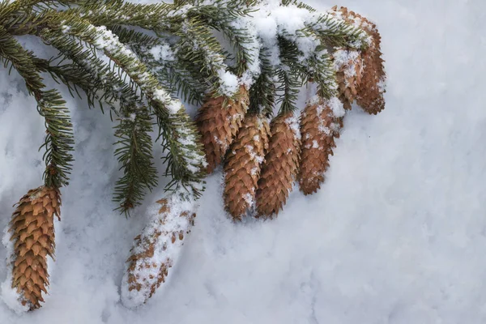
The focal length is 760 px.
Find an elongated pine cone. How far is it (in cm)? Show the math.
Position in the image: (34, 243)
Endpoints: (26, 306), (40, 186)
Apparent size = √((40 - 26)² + (306 - 186)²) = 121 px
Actual size ≈ 11.6 cm
Depth = focal length × actual size / apparent size = 760 × 11.6 / 121 = 72.9 cm
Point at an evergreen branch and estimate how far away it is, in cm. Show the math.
Position in the image: (156, 100)
Endpoints: (82, 20), (202, 176)
Apparent size = √((202 - 82)² + (176 - 20)²) = 197 px
Actual size ≈ 19.3 cm
Depth = focal length × actual size / apparent size = 760 × 19.3 / 197 = 74.5 cm
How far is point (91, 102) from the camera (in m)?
0.776
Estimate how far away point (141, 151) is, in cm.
75.8
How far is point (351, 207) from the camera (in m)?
0.894
